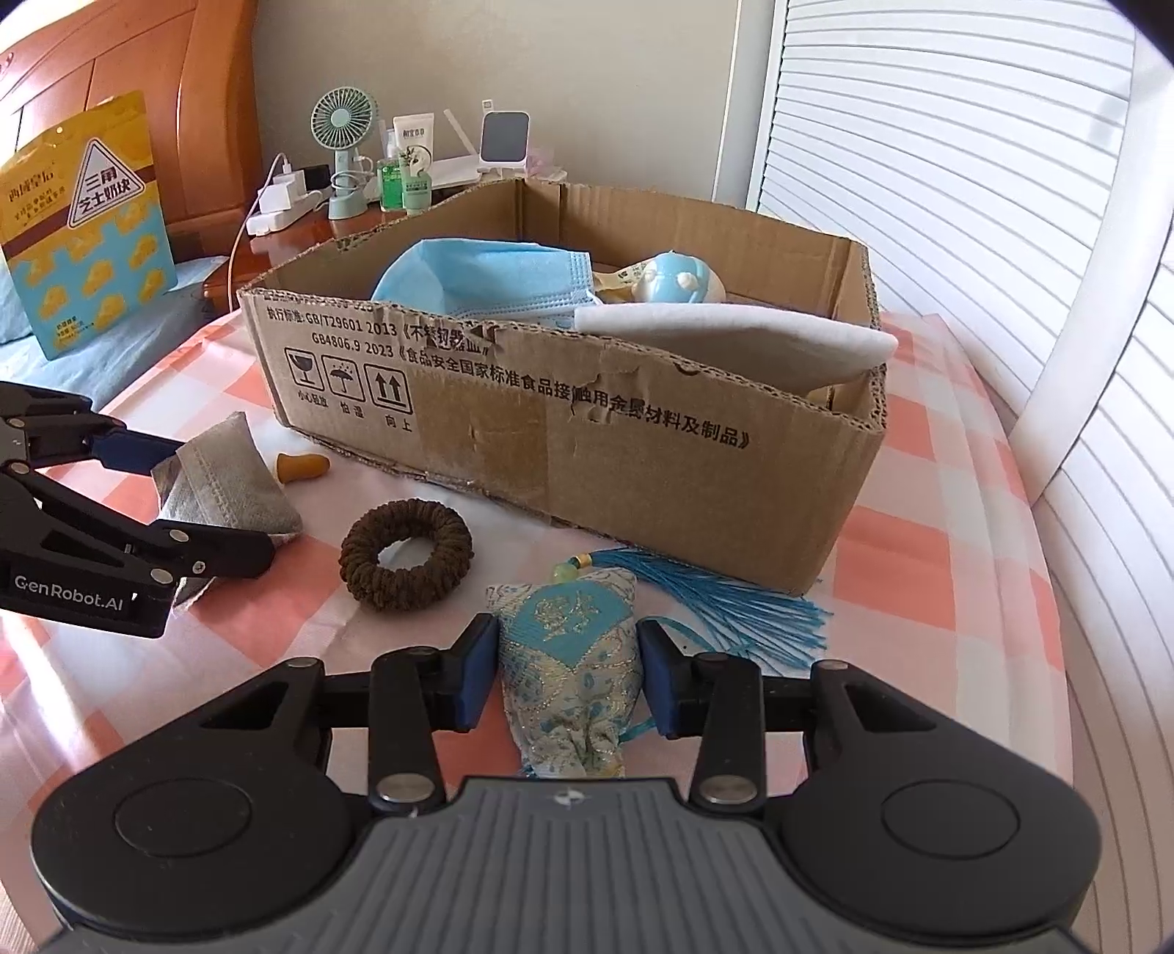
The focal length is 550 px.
**Hey, quick question: would the brown scrunchie be too wide for the gripper if the fingers open to 1.1 inches? (yes/no)**
Yes.

**As the frame is displayed, does the brown scrunchie sit down or up from the white cloth near 797,352?**
Down.

**the spot where the brown scrunchie near 413,588 is: what camera-relative move (left/right, up/down, forward/back) gets the brown cardboard box near 650,448 there? No need to be exact.**
3 inches left, then 2 inches down, then 0 inches forward.

**To get the white cloth near 797,352 over to the brown scrunchie, would it have to go right or left in the image?**
Left.

